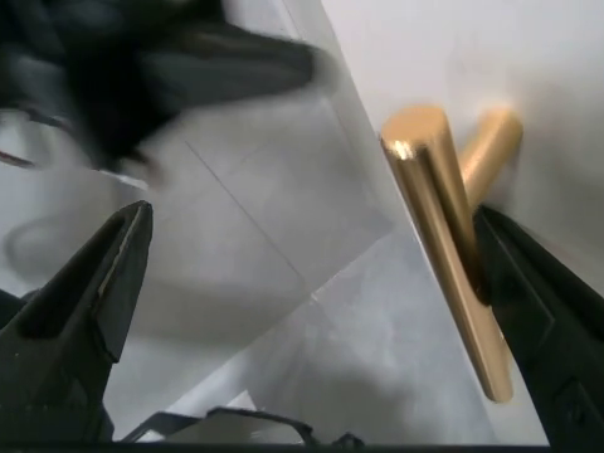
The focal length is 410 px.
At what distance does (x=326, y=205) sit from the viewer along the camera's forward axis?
0.795 metres

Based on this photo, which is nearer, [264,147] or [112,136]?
[112,136]

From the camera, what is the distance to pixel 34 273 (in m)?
0.635

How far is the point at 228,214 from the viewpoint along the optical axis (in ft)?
2.343

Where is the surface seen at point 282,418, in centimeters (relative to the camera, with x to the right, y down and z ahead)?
(-2.8, 27.4, 58.6)

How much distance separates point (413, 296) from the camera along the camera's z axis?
0.828 metres

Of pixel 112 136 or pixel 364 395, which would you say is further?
pixel 364 395

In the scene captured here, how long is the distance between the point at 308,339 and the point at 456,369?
29.2 centimetres

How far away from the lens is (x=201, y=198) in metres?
0.672

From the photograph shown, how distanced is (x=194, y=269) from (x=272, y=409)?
32.1 centimetres

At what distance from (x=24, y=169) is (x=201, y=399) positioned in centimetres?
60.4

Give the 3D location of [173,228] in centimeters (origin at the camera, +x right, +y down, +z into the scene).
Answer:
(-21.8, 0.3, 68.5)

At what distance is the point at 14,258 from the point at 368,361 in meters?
0.632

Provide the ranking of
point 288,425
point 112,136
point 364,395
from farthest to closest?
point 364,395 → point 288,425 → point 112,136

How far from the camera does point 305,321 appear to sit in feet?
2.956

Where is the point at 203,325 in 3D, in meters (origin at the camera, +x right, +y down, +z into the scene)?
(-0.206, 0.206, 0.848)

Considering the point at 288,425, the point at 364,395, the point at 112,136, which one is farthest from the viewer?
the point at 364,395

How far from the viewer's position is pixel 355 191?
2.635 feet

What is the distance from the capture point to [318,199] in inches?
30.57

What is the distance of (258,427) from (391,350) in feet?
1.020

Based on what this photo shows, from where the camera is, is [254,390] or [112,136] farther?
[254,390]

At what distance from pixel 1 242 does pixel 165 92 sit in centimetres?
55.8

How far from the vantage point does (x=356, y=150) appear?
736mm
